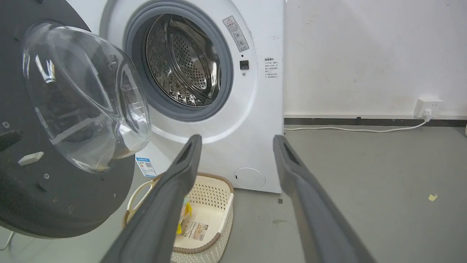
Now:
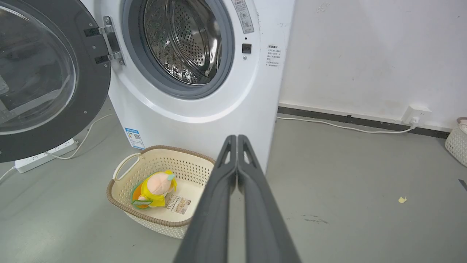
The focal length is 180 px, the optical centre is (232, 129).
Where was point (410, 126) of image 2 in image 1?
[424, 119]
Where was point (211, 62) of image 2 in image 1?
[213, 84]
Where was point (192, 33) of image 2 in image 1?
[192, 60]
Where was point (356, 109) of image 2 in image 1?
[365, 110]
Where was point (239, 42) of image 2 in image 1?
[237, 60]
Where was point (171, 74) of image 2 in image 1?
[176, 100]
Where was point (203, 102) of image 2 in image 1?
[209, 121]
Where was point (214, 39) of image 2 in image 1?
[213, 63]
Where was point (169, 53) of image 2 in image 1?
[173, 81]
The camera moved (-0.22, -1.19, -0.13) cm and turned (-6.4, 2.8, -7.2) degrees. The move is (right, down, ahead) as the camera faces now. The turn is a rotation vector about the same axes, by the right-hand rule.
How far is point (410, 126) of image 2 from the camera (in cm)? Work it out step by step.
Match in image 1: (424, 119)
Lens distortion: too large to triangulate
Depth: about 88.6 cm
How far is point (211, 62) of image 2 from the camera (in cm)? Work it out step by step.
Match in image 1: (213, 84)
Lens distortion: small
Without the rotation = (213, 84) rotated by (6.4, -2.8, 7.2) degrees = (211, 59)
Shift in y = 59 - 62 = -3 px, too small to triangulate
Depth: about 86.6 cm
